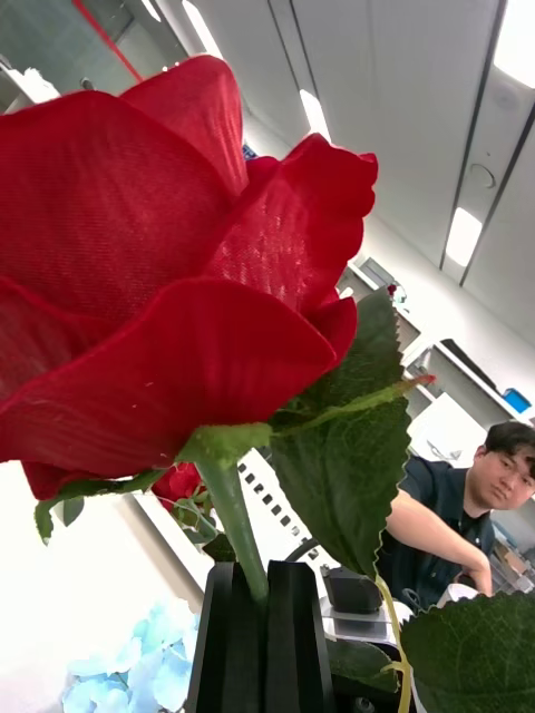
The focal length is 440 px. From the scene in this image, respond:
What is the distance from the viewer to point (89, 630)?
42.6 cm

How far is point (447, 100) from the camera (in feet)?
9.623

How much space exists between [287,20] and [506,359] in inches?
158.84

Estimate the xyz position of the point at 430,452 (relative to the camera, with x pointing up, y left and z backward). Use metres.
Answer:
(-0.647, -1.111, -2.923)

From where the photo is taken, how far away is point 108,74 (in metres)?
5.289

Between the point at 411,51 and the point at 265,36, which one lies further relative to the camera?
the point at 265,36

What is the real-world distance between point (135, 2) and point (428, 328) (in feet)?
17.241

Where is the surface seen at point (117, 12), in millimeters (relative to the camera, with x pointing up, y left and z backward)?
(4212, 1801, -5280)

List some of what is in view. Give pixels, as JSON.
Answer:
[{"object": "large bloom", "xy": [156, 280]}]

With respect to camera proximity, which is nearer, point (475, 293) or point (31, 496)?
point (31, 496)

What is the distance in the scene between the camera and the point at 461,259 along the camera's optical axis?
4.771m

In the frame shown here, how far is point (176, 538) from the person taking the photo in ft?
1.911

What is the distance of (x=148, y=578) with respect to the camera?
538 mm

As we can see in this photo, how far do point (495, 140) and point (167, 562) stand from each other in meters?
3.328

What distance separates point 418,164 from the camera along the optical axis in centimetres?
390.2

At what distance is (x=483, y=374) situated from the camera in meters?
4.808

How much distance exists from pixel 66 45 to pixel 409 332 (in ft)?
17.035

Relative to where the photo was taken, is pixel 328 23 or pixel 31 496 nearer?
pixel 31 496
